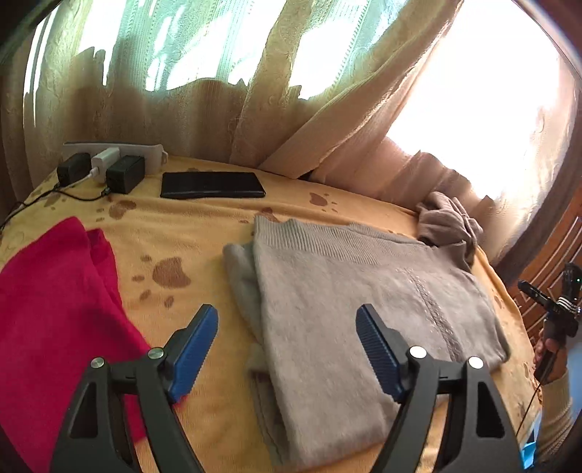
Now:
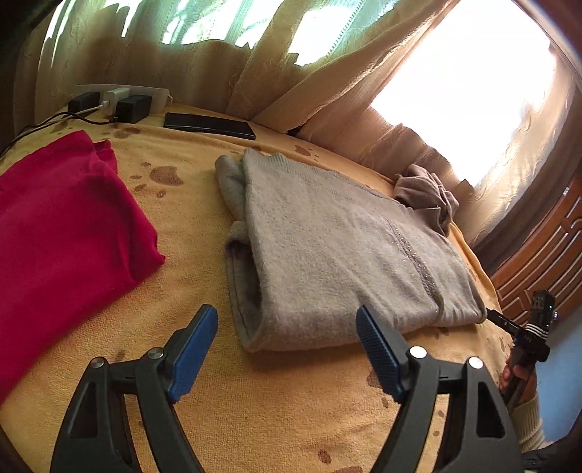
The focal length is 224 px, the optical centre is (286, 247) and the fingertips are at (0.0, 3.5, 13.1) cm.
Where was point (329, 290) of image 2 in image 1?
[353, 410]
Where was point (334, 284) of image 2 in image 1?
[359, 403]
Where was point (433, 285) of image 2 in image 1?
[459, 351]
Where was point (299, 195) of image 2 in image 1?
[320, 285]
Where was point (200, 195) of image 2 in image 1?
[212, 298]
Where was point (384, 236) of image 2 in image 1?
[412, 306]
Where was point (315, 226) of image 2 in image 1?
[340, 328]
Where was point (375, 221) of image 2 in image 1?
[402, 288]
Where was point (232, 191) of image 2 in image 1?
[246, 301]
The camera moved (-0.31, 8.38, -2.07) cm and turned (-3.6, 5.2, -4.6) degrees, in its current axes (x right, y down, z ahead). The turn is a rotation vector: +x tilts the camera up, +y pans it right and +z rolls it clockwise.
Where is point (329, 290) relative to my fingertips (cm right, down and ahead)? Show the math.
Match in image 1: (353, 410)
Lens distortion: too large to triangulate
Depth by eye ≈ 15.7 cm
Right of the camera = (x - centre x) * depth / focal length = (329 - 286) * 15.7 / 224 = 3.0 cm
Down from the camera = (y - centre y) * depth / focal length = (290 - 247) * 15.7 / 224 = 3.0 cm
Offset = (right, down, depth) - fingertips = (3.0, 3.0, 15.7) - (0.0, 3.5, 13.1) = (3.0, -0.5, 2.6) cm
Between the fingers? no
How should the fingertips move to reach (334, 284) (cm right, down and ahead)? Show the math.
Match in image 1: (359, 403)
Lens distortion: too large to triangulate
Depth by eye ≈ 16.4 cm
Right of the camera = (x - centre x) * depth / focal length = (334 - 286) * 16.4 / 224 = 3.5 cm
Down from the camera = (y - centre y) * depth / focal length = (284 - 247) * 16.4 / 224 = 2.7 cm
Offset = (right, down, depth) - fingertips = (3.5, 2.7, 16.4) - (0.0, 3.5, 13.1) = (3.5, -0.8, 3.3) cm
Between the fingers? no
